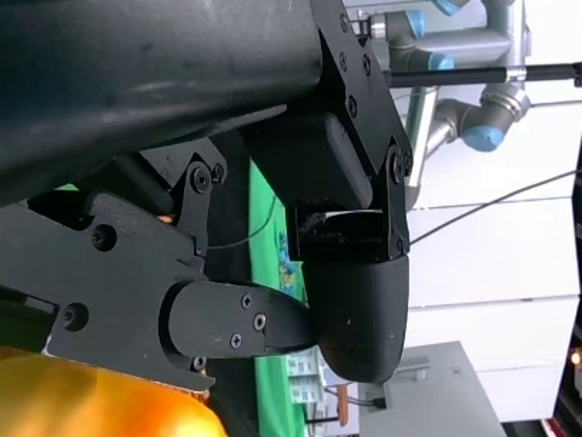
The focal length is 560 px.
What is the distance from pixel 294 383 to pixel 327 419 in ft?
0.559

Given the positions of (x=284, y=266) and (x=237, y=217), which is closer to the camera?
(x=237, y=217)

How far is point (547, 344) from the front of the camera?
7.552 ft

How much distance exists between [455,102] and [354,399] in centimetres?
97.9

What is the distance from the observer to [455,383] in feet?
5.065

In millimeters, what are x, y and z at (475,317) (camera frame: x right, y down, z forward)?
(773, 415, 2272)

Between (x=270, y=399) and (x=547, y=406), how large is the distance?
1980 millimetres

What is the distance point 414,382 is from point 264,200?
2.986 feet

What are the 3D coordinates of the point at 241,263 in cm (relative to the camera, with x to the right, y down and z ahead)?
(-7.9, 7.4, 92.4)

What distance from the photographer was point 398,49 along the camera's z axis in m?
1.454

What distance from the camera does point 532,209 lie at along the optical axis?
209.0 cm

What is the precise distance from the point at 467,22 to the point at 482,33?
7.7cm

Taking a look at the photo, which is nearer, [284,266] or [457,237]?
[284,266]

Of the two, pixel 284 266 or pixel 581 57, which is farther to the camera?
pixel 581 57

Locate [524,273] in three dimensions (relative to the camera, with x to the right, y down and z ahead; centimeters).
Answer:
(94.3, 22.2, 218.4)

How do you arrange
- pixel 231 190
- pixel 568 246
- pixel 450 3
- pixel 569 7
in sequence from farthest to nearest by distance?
pixel 568 246 > pixel 569 7 > pixel 450 3 > pixel 231 190

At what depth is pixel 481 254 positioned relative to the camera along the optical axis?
216.8cm

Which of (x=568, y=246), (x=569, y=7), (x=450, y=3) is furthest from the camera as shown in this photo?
(x=568, y=246)

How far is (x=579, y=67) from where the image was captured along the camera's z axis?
833 millimetres

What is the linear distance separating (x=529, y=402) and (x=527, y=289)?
0.604 m

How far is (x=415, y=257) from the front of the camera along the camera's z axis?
219.0 centimetres

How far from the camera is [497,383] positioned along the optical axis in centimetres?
239.9

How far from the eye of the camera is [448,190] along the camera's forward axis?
2093 millimetres
